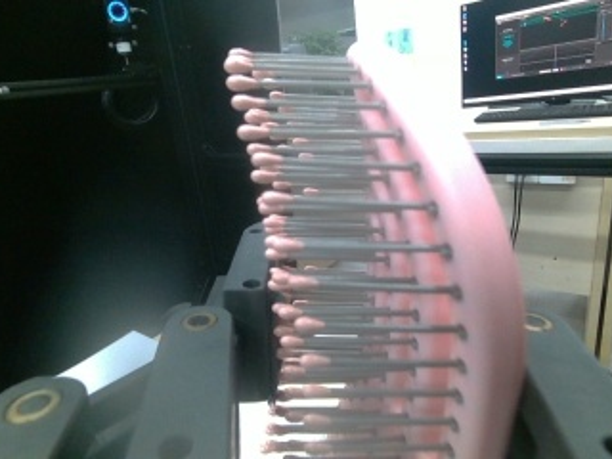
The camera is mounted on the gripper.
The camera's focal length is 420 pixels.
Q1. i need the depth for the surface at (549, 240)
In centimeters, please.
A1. The camera is 120.2 cm from the surface at (549, 240).

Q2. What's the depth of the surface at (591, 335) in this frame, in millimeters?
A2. I'd say 1244 mm.

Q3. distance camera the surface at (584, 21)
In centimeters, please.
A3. 125.1 cm from the camera.

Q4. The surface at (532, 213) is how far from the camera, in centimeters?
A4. It's about 119.6 cm away.

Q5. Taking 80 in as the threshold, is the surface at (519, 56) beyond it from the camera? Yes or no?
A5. no

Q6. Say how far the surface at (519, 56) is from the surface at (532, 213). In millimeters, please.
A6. Close to 570 mm.

